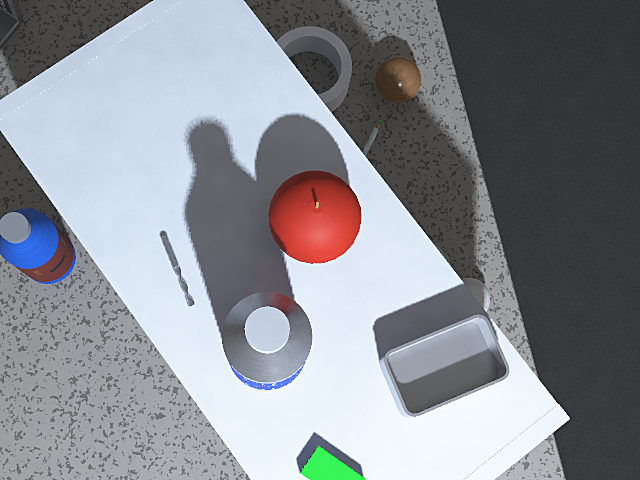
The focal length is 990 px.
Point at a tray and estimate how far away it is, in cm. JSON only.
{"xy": [444, 366], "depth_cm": 80.7}
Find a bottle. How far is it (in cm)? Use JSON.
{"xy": [36, 246], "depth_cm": 103.5}
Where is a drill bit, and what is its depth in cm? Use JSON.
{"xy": [176, 269], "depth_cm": 81.1}
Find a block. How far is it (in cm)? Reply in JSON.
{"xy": [327, 467], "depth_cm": 77.6}
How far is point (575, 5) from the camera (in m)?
2.216
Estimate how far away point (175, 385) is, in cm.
114.6
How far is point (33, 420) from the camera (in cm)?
112.9
